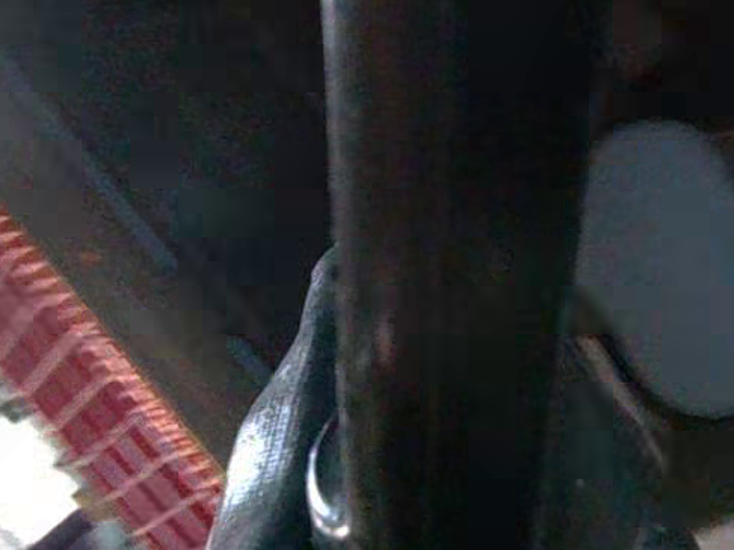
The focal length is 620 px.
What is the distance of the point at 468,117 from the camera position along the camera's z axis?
0.163 ft

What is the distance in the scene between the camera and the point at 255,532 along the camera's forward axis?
60 millimetres

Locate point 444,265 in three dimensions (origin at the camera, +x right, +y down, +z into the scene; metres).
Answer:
(0.007, -0.001, 0.054)

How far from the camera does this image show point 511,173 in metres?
0.051

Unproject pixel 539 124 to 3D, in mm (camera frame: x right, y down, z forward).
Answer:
(14, -12, 50)

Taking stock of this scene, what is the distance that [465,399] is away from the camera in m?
0.058

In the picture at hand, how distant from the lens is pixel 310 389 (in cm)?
6.9

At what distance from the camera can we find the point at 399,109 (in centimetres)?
5.1

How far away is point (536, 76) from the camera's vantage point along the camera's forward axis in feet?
0.160

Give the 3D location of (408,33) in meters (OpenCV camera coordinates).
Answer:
(0.003, -0.019, 0.049)

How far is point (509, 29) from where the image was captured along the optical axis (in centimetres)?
4.8

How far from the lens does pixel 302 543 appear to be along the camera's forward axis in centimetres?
6.0
